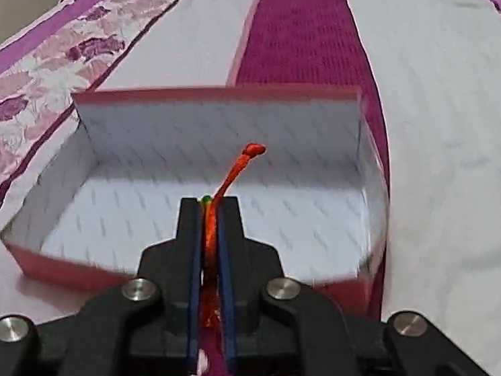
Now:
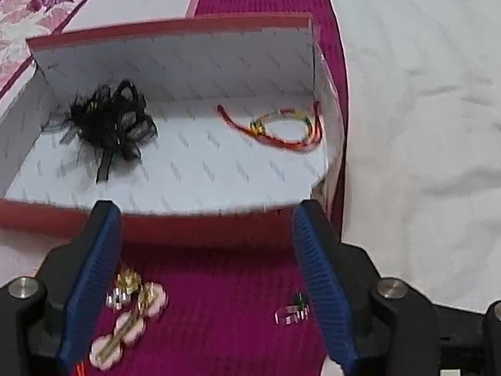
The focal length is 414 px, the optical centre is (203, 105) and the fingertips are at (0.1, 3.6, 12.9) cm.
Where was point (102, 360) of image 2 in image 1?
out of view
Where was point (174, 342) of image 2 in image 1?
out of view
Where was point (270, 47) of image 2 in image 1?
[317, 119]
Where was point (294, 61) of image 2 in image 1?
[340, 133]
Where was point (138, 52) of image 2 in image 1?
[184, 115]
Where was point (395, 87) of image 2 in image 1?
[434, 160]
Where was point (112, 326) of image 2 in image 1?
out of view
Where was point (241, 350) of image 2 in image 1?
out of view
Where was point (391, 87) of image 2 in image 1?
[430, 160]
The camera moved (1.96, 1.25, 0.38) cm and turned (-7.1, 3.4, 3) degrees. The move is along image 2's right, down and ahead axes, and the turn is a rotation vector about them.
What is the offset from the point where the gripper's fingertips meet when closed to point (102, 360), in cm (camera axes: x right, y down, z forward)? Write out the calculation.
Match in image 1: out of view, so can't triangulate
Depth ≈ 20.2 cm
Right of the camera ≈ -5.9 cm
Down from the camera ≈ 14.8 cm
Offset = (right, down, depth) - fingertips = (-5.9, 14.8, 20.2) - (0.1, 3.6, 12.9) = (-6.0, 11.2, 7.3) cm
Between the fingers? no
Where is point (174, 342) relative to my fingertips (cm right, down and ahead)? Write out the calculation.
Match in image 1: out of view, so can't triangulate
Depth ≈ 21.1 cm
Right of the camera ≈ -1.7 cm
Down from the camera ≈ 13.7 cm
Offset = (right, down, depth) - fingertips = (-1.7, 13.7, 21.1) - (0.1, 3.6, 12.9) = (-1.8, 10.1, 8.2) cm
Between the fingers? no
